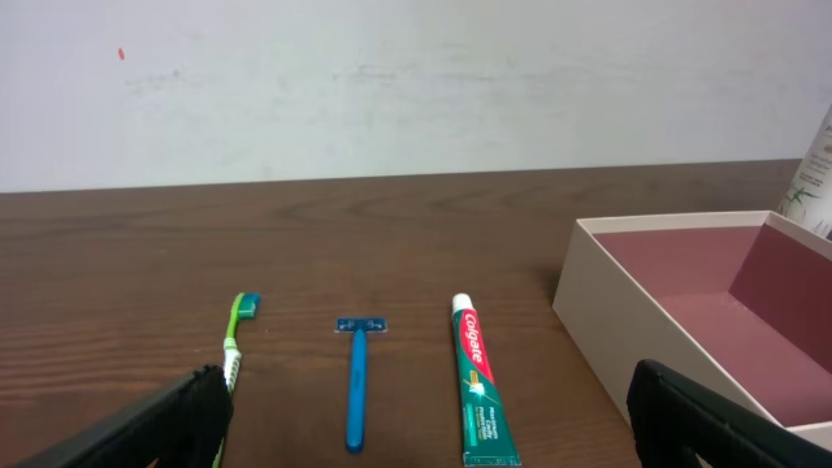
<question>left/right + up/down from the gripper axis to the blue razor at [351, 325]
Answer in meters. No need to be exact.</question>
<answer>It's 0.06 meters left and 0.15 meters down.</answer>
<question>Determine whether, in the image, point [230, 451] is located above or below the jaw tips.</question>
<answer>Point [230, 451] appears below the jaw tips in the image.</answer>
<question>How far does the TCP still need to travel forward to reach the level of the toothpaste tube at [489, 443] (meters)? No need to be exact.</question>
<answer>About 0.10 meters.</answer>
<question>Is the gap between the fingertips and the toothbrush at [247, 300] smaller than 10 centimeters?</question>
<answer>no</answer>
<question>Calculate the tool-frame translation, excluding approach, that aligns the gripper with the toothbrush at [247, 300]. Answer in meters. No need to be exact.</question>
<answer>Shift 0.15 meters left and 0.14 meters down.</answer>
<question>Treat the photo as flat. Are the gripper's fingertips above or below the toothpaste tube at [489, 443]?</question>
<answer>In the photo, the gripper's fingertips are above the toothpaste tube at [489, 443].</answer>
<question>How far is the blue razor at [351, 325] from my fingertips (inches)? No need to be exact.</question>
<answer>The gap is 10 inches.</answer>
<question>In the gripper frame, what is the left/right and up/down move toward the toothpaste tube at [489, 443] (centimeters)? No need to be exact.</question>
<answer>It's 4 centimeters right and 16 centimeters down.</answer>
